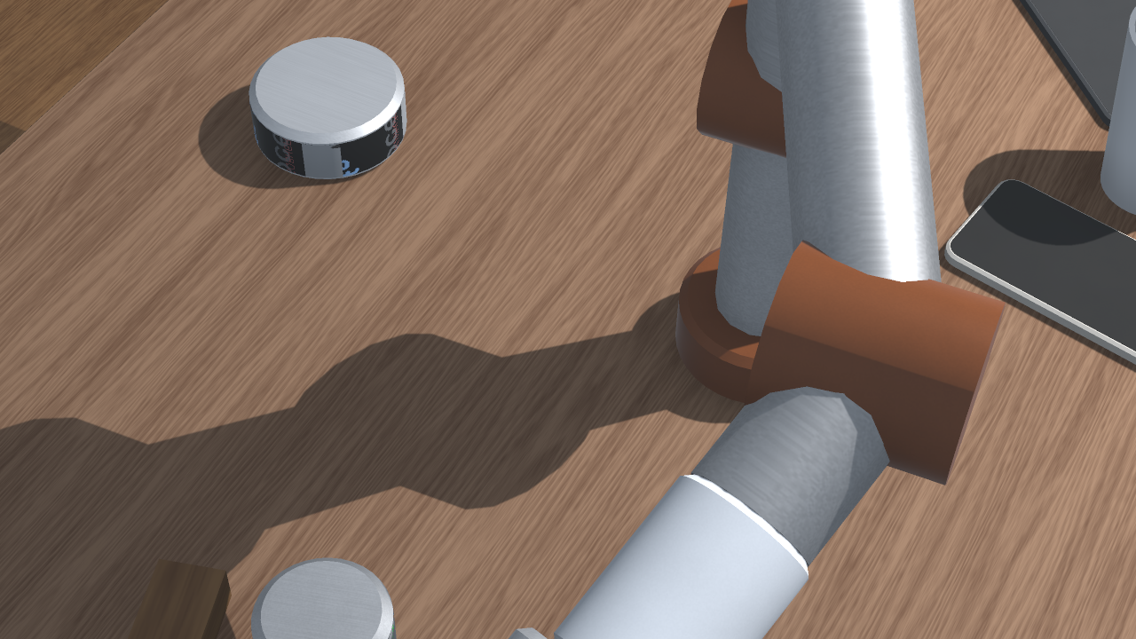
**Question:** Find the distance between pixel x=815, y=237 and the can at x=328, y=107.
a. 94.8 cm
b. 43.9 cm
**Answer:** b

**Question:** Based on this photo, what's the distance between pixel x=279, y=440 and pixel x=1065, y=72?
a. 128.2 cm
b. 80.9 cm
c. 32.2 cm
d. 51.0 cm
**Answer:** d

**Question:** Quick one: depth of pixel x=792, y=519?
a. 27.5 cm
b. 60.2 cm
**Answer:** b

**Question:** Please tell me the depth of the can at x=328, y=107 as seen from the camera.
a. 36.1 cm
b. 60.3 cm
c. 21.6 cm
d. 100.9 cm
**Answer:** d

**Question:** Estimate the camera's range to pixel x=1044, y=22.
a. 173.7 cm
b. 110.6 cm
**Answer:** b

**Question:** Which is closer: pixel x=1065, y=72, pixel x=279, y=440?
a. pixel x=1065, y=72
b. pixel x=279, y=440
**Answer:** b

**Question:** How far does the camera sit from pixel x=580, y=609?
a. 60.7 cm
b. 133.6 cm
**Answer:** a

